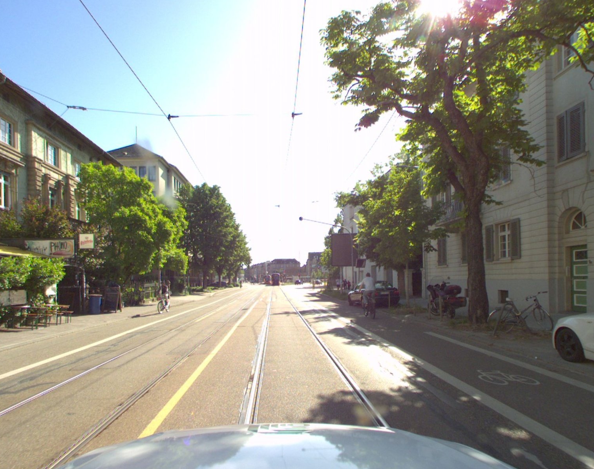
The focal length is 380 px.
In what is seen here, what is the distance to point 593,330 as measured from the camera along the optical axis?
654cm

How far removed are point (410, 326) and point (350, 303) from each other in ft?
38.8

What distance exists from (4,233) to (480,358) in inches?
909

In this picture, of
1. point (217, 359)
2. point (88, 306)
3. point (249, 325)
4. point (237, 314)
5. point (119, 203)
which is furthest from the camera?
point (119, 203)

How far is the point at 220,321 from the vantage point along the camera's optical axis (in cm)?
1418

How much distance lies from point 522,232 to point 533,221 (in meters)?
0.76

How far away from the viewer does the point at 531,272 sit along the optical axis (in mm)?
15574

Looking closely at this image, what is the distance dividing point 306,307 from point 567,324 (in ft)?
45.3

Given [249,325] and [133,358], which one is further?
[249,325]

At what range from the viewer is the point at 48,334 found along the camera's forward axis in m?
11.9

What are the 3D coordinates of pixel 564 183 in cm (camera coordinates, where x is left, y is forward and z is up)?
(-938, 1448, 170)

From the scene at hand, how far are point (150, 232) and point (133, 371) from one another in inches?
776

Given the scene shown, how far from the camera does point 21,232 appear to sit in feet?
63.5

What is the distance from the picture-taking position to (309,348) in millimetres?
8127

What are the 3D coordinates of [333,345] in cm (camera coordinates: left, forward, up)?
(-79, 853, -253)

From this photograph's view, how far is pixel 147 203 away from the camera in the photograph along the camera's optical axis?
90.3ft

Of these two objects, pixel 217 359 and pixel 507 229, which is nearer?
pixel 217 359

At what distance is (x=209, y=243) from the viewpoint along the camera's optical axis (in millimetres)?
50620

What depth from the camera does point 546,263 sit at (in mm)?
14724

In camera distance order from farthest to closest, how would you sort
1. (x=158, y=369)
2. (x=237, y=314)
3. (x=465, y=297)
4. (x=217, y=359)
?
1. (x=237, y=314)
2. (x=465, y=297)
3. (x=217, y=359)
4. (x=158, y=369)

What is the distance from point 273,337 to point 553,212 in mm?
11598

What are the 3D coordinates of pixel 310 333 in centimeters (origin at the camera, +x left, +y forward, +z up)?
(-32, 1041, -275)
